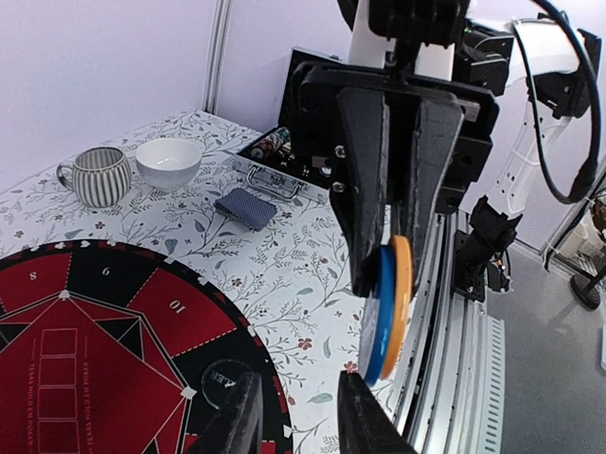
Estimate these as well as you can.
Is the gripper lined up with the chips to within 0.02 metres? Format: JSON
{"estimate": false}

